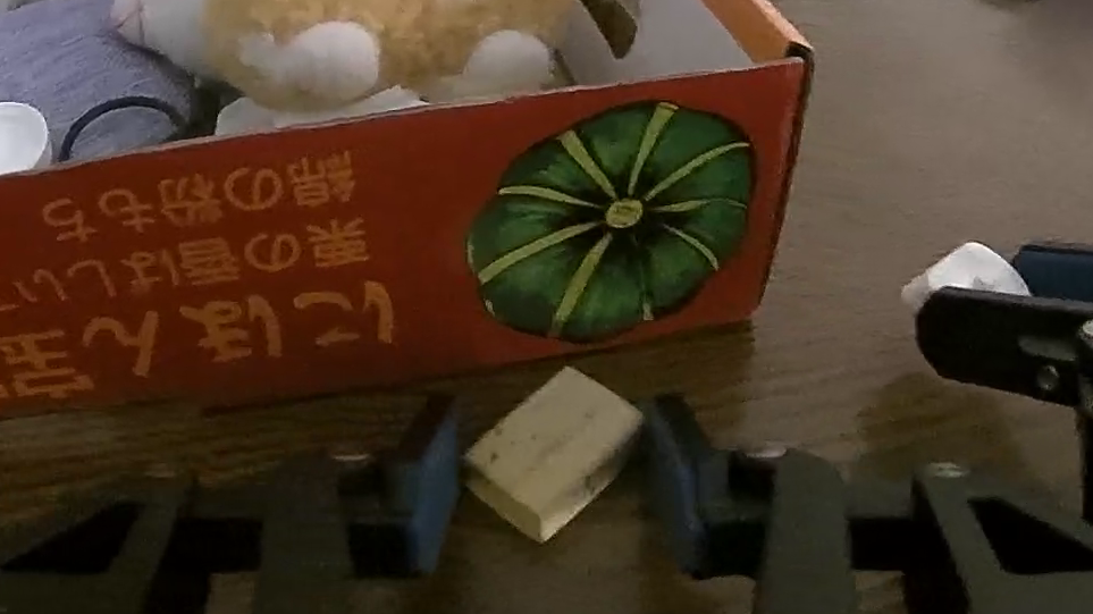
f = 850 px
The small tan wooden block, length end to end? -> 3.3 cm
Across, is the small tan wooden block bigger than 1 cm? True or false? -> true
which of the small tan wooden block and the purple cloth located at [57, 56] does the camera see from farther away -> the purple cloth
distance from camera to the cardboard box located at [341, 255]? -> 15.7 cm
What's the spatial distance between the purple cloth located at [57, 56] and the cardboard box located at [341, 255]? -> 13.9 cm
